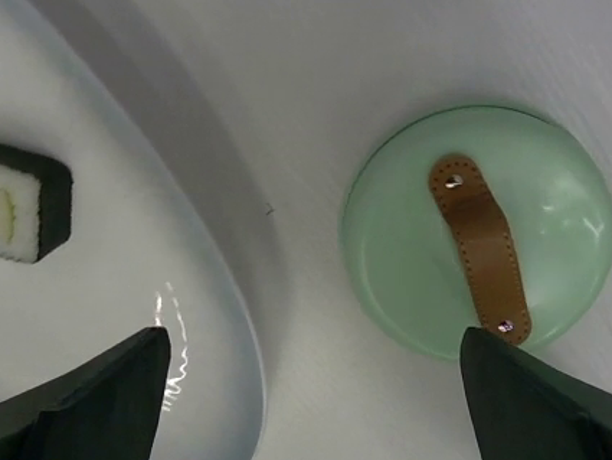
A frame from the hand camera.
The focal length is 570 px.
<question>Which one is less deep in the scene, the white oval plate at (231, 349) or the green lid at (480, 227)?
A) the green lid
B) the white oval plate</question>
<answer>A) the green lid</answer>
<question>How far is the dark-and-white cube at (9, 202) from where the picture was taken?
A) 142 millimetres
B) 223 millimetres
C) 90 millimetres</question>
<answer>B) 223 millimetres</answer>
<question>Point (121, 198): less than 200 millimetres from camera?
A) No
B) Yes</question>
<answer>A) No</answer>
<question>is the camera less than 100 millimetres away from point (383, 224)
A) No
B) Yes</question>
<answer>A) No</answer>
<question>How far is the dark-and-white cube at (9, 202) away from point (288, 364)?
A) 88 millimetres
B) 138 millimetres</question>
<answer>B) 138 millimetres</answer>
